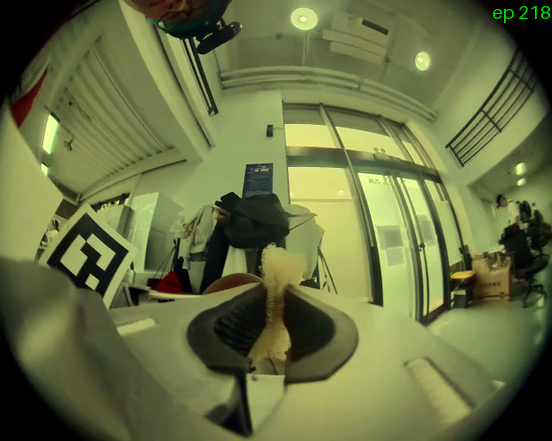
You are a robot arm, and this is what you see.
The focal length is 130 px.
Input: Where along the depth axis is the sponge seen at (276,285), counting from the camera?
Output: roughly 0.10 m
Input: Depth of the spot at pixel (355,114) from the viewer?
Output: roughly 2.48 m
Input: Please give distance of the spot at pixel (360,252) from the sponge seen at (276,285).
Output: roughly 1.63 m
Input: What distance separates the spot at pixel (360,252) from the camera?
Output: roughly 1.35 m
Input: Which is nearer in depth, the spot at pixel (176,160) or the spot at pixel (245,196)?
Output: the spot at pixel (245,196)
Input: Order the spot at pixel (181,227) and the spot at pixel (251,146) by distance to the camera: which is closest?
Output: the spot at pixel (181,227)
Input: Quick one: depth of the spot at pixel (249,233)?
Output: roughly 0.63 m
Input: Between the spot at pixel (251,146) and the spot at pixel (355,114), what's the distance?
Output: roughly 3.10 m
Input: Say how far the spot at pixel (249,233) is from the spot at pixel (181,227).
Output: roughly 0.57 m
